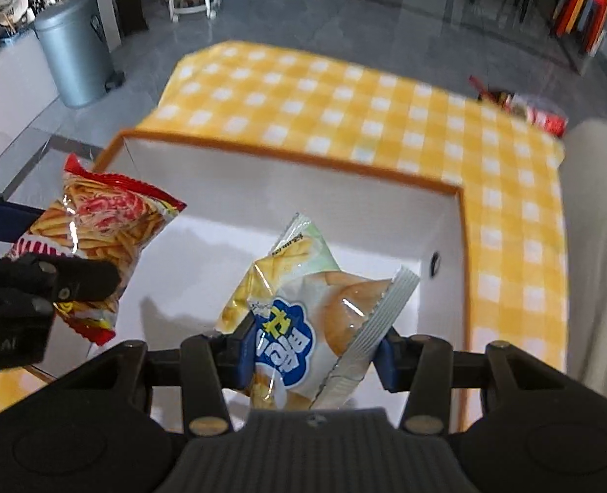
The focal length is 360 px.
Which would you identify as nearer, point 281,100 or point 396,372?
point 396,372

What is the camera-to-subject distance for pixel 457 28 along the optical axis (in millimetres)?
1618

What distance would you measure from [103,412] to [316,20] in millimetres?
1844

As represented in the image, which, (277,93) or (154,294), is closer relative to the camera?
(154,294)

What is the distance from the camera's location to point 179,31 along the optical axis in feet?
4.71

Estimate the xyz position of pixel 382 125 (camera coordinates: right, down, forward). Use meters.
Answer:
(0.104, -0.160, 0.461)

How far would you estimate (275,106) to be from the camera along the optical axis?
18.68 inches

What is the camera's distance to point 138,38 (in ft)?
4.62

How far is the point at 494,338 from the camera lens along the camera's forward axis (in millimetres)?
309

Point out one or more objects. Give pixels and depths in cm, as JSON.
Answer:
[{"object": "bun packet", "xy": [318, 309], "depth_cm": 12.6}]

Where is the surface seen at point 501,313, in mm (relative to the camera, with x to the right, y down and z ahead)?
(195, 68, 323)

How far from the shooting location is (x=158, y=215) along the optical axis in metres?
0.17

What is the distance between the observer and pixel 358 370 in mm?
117

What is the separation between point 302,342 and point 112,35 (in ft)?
5.81

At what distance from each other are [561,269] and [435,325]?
219mm

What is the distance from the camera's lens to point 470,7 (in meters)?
1.85

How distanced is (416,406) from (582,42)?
9.360 ft
